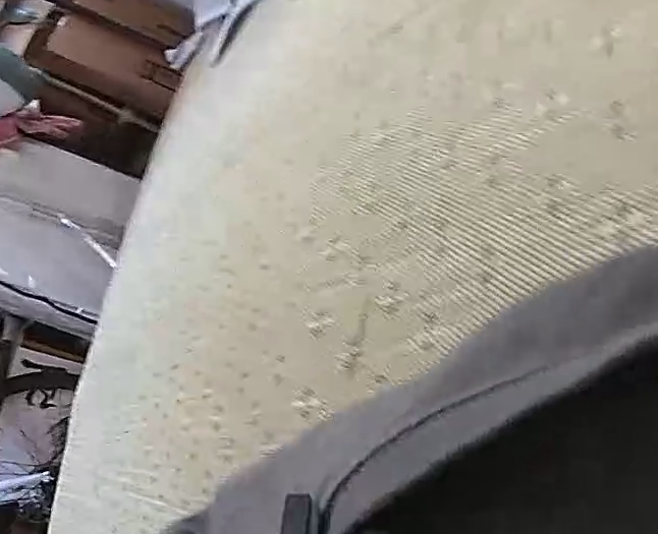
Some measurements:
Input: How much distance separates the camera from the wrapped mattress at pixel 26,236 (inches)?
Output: around 49.1 inches
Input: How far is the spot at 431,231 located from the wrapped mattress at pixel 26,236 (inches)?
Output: around 46.5 inches
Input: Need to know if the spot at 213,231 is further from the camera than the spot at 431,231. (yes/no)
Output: yes
